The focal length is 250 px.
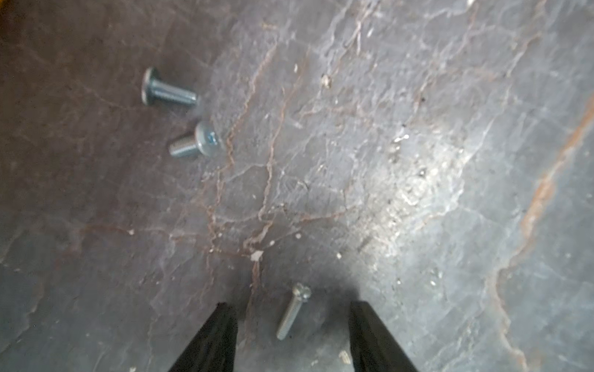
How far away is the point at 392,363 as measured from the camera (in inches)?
2.63

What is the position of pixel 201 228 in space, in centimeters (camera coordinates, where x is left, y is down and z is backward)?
(3.5, 1.5, -9.0)

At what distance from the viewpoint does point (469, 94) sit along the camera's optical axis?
84 millimetres

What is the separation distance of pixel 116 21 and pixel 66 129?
38mm

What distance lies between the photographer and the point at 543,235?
9.5cm

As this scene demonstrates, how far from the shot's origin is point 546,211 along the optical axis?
0.093m

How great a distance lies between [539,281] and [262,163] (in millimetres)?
113

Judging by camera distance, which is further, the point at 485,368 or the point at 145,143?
the point at 485,368

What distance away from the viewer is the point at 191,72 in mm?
79

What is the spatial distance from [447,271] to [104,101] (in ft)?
0.443

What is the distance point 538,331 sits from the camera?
0.337 ft

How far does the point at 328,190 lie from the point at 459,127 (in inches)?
1.92

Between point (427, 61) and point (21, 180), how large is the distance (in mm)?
146

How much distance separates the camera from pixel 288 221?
9.0cm

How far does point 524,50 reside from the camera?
0.270 feet

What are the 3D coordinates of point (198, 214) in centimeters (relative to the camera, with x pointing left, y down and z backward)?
(3.6, 0.9, -8.9)

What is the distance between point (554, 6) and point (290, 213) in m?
0.106

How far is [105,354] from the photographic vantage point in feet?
0.323

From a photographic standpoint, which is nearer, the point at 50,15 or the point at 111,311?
the point at 50,15

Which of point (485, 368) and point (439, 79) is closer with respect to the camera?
point (439, 79)

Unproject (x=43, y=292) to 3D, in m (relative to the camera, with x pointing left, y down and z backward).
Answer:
(0.098, 0.038, -0.092)
